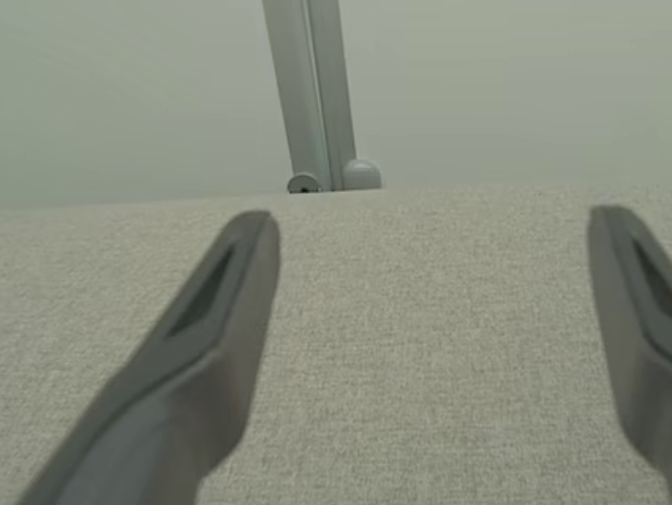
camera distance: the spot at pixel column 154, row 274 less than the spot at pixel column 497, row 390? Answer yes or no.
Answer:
no
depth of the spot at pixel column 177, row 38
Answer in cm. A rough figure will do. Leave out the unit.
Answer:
77
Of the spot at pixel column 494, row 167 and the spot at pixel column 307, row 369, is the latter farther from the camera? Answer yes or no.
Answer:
no
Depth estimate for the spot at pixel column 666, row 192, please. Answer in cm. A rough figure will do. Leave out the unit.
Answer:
47
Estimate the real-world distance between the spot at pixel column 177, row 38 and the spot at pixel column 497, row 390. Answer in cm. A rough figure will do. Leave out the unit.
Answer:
56
